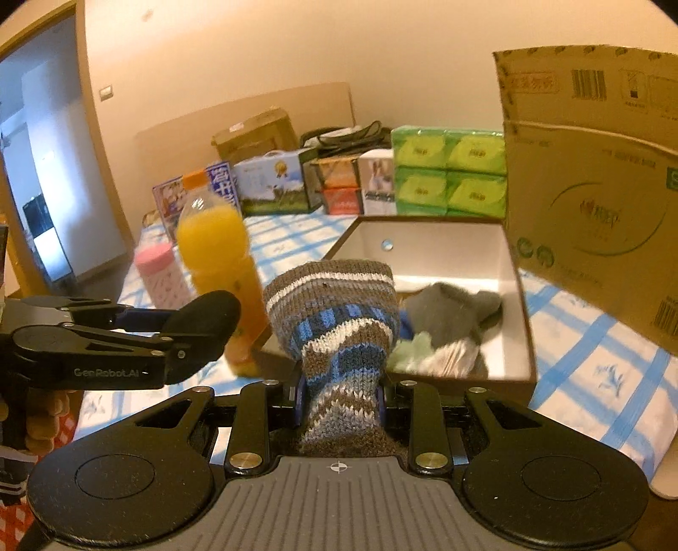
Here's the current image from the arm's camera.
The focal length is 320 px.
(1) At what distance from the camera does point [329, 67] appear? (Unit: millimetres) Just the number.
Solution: 1634
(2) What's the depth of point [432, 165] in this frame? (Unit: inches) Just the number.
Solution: 23.6
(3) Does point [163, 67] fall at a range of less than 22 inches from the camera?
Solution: Nope
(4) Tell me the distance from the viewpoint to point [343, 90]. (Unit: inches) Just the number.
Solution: 68.0
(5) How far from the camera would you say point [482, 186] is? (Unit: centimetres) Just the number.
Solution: 54.1
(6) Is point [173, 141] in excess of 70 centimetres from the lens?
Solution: Yep
